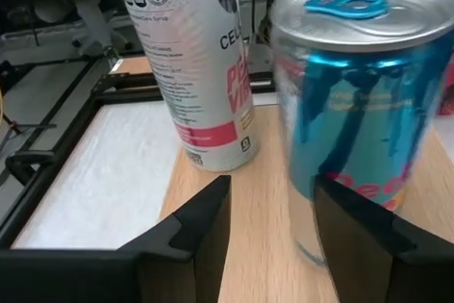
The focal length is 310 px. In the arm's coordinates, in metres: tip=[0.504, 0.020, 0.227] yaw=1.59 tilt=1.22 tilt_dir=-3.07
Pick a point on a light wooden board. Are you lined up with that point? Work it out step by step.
Light wooden board: pixel (254, 244)
Going straight down, the gripper lands at: (284, 285)
Gap right in the picture ≈ -0.015 m
Gap up in the picture ≈ 0.023 m
Picture right, in the arm's axes = (cos(yaw), sin(yaw)) = (cos(1.59), sin(1.59)) = (-0.019, 1.000)
Picture up, in the arm's axes = (-sin(yaw), cos(yaw)) = (-1.000, -0.019)
Move = gap right × picture right + gap up × picture up = -0.015 × (-0.019, 1.000) + 0.023 × (-1.000, -0.019) = (-0.023, -0.015) m
Target = tip + move = (0.504, 0.020) + (-0.023, -0.015) = (0.481, 0.005) m
Length of the move = √((-0.023)² + (-0.015)²) = 0.027 m
Lined up (within 0.02 m)? 0.027 ≥ 0.02, so no
